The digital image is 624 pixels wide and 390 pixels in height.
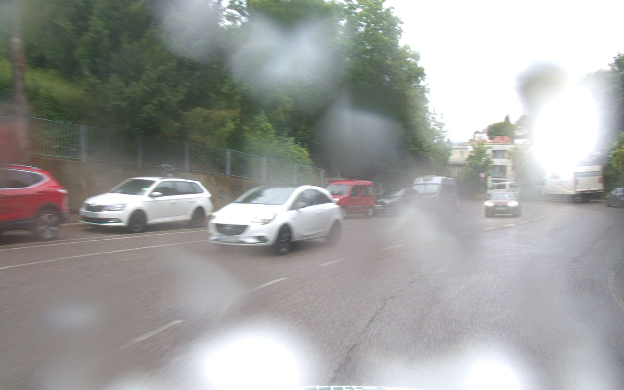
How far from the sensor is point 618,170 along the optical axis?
51.1 m

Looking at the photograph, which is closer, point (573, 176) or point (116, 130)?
point (116, 130)

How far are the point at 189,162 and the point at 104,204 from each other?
361 inches

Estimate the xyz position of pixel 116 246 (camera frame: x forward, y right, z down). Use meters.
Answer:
(11.14, -4.25, 1.10)

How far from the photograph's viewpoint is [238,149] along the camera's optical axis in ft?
82.9

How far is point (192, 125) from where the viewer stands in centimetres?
1985

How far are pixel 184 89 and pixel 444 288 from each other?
1369 centimetres

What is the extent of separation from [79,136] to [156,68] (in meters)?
3.68

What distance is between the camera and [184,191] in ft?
53.4

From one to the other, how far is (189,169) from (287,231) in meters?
12.6

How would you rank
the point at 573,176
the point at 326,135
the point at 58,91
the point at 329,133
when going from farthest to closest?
the point at 573,176, the point at 329,133, the point at 326,135, the point at 58,91

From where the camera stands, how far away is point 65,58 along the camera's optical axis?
17460 mm

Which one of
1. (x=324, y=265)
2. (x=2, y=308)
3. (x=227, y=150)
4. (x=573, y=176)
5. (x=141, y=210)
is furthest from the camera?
(x=573, y=176)

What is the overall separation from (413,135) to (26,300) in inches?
1330

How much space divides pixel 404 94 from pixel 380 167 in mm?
5307

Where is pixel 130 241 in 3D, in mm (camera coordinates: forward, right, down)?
(12002, -4266, 1089)

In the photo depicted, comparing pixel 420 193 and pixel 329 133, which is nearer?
pixel 420 193

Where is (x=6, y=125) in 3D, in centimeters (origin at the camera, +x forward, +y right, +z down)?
(1694, -1004, -204)

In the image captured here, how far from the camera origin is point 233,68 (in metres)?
21.1

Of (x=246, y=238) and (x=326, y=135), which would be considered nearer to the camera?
(x=246, y=238)

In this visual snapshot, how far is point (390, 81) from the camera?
3778 cm

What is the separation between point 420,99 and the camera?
37471 millimetres

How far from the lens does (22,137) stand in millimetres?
15542
